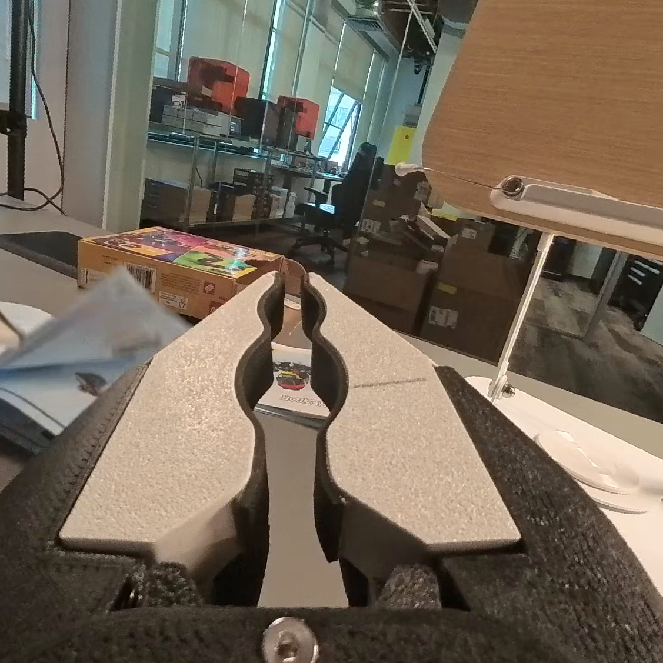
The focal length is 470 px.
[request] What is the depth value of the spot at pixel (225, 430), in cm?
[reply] 8.1 centimetres
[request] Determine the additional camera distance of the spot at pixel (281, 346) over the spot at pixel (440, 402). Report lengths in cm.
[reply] 30.9 centimetres
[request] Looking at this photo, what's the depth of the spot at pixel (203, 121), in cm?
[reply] 337.7 centimetres
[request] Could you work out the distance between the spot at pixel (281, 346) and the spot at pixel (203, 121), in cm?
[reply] 348.3 centimetres
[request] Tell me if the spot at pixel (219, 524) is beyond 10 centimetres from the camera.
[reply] no
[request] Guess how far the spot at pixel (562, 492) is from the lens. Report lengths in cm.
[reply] 7.5 centimetres
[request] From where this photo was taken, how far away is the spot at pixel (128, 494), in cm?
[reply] 6.9 centimetres
